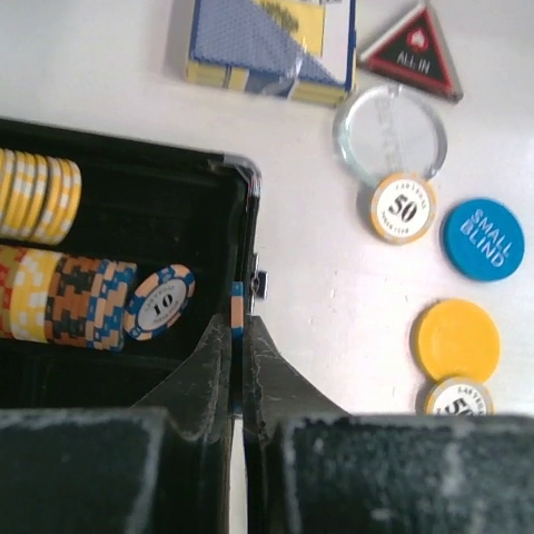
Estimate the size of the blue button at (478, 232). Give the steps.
True span ~ 5.0 cm
Endpoints: (463, 201), (502, 278)
Apparent span = sqrt((502 - 463)**2 + (278 - 201)**2) = 86 px
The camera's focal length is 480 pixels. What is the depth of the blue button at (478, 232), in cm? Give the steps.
Distance = focal length * true span / apparent span = 480 * 5.0 / 86 = 27.9 cm
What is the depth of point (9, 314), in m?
0.191
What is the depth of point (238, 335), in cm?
12.3
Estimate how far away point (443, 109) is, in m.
0.294
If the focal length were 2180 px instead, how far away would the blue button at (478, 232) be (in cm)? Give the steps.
Distance = focal length * true span / apparent span = 2180 * 5.0 / 86 = 126.7 cm
